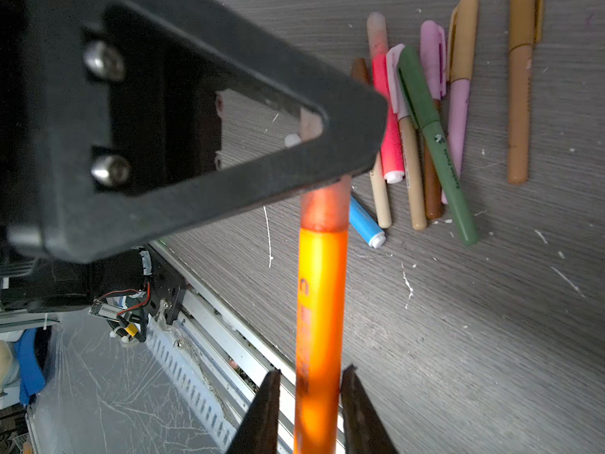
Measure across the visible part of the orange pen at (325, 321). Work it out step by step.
Real size ≈ 1.4 cm
Endpoints: (297, 320), (342, 322)
Size in the image = √((342 − 297)² + (322 − 320)²) = 45 px
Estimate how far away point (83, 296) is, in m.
0.324
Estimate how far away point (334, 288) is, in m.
0.079
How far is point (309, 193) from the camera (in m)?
0.077
